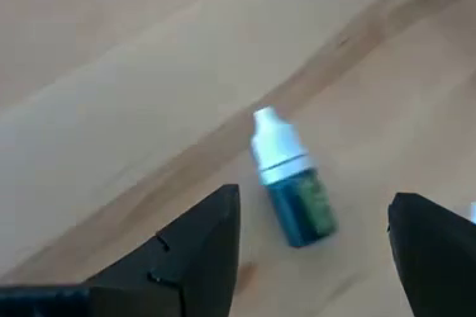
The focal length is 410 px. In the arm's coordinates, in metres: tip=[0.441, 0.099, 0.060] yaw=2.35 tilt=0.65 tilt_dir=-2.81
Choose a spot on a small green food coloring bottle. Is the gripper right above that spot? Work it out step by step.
Small green food coloring bottle: pixel (293, 188)
Where the gripper would land: (284, 211)
Offset right in the image ≈ 0.002 m
Offset up in the image ≈ 0.008 m
Image right, in the arm's axes = (cos(yaw), sin(yaw)) = (cos(2.35), sin(2.35)) = (-0.703, 0.711)
Image up, in the arm's axes = (-sin(yaw), cos(yaw)) = (-0.711, -0.703)
Move = offset right × image right + offset up × image up = 0.002 × (-0.703, 0.711) + 0.008 × (-0.711, -0.703) = (-0.007, -0.004) m
New position = tip + move = (0.441, 0.099) + (-0.007, -0.004) = (0.434, 0.095) m
Distance to move = √((-0.007)² + (-0.004)²) = 0.008 m
Lined up (within 0.02 m)? 0.008 < 0.02, so yes
